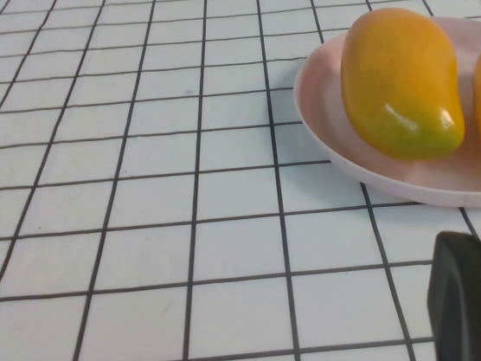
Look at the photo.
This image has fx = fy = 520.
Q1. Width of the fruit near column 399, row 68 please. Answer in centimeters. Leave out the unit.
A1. 6.3

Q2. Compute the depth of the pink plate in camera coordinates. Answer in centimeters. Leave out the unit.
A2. 29.8

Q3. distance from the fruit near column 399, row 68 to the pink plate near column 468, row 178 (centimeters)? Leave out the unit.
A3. 7.4

